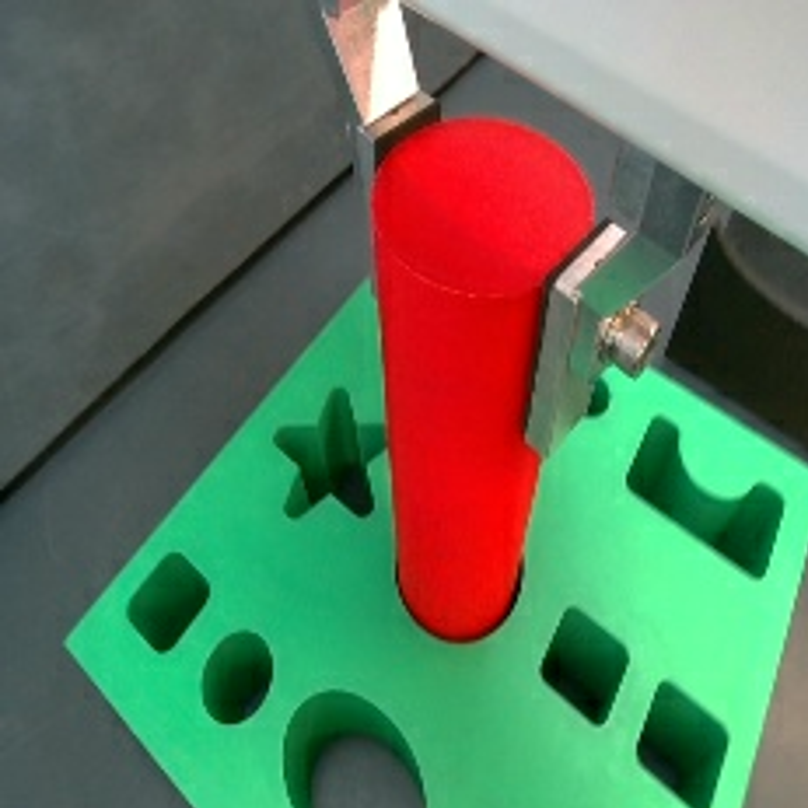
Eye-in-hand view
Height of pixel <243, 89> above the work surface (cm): 6.1
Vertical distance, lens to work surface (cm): 25.0
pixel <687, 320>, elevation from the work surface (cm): 2.5
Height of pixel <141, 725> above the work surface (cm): 4.9
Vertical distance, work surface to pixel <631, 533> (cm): 4.9
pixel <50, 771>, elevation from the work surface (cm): 0.0
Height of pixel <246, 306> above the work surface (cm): 0.0
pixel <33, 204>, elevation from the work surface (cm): 6.9
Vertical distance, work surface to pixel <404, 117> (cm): 17.7
